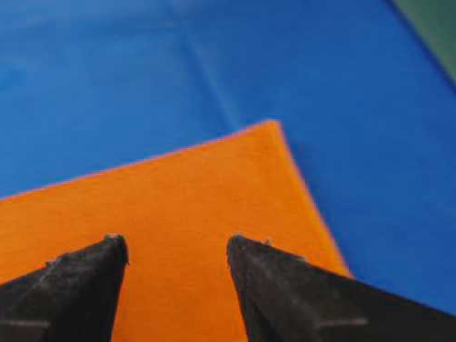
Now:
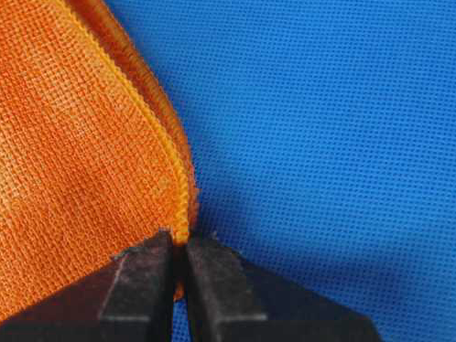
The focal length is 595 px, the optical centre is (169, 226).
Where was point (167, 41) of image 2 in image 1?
[350, 211]
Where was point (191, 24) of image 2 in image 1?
[364, 206]
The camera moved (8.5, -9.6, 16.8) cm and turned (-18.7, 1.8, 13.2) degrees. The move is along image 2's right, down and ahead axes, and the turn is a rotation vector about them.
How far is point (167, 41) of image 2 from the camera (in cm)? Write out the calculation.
In image 1: (350, 211)
Lens distortion: small
Without the rotation = (350, 211) rotated by (18.7, -1.8, -13.2) degrees = (311, -33)
Disparity in x = 311 - 167 = 144 px
Pixels from centre = 311 - 169 = 142 px
Depth = (focal length * move right - pixels from centre * move ahead) / disparity = (595 * 8.5 - 142 * 16.8) / 144 = (5057.5 - 2385.6) / 144 = 2671.9 / 144 = 18.6 cm
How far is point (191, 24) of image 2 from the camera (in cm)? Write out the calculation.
In image 1: (364, 206)
Lens distortion: small
Without the rotation = (364, 206) rotated by (18.7, -1.8, -13.2) degrees = (324, -42)
Disparity in x = 324 - 191 = 133 px
Pixels from centre = 324 - 169 = 155 px
Depth = (focal length * move right - pixels from centre * move ahead) / disparity = (595 * 8.5 - 155 * 16.8) / 133 = (5057.5 - 2604) / 133 = 2453.5 / 133 = 18.4 cm
